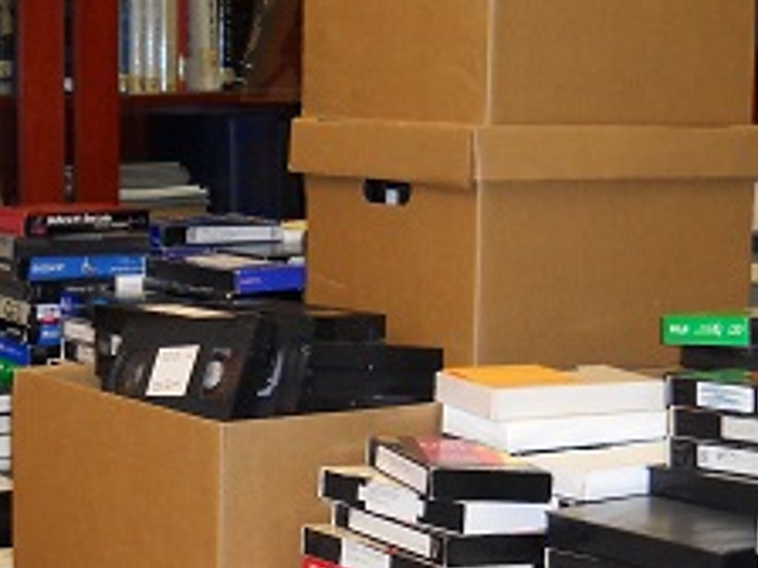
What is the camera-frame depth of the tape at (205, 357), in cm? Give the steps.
Edge pixels: (112, 358), (281, 369)
Real size across the view ≈ 16.8 cm
Size in the image = √((281 - 112)² + (369 - 358)²) = 169 px
Focal length ≈ 1980 px
Distance = focal length × real size / size in the image = 1980 × 16.8 / 169 = 196.8 cm
